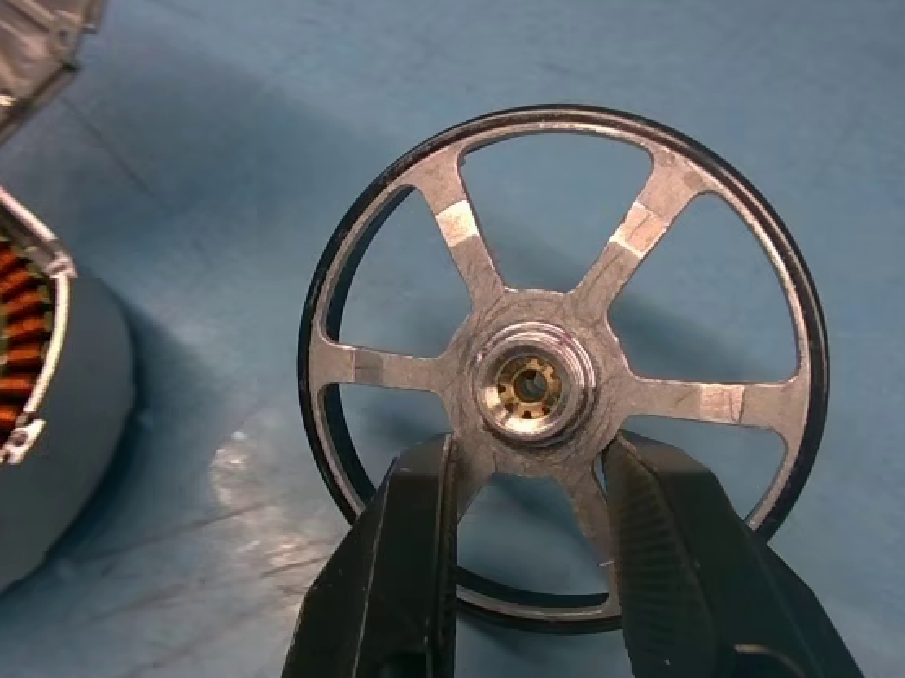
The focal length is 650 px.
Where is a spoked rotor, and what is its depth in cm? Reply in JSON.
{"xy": [563, 366], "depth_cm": 9.3}
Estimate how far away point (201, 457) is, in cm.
14.1
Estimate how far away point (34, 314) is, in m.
0.12
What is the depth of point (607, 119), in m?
0.09
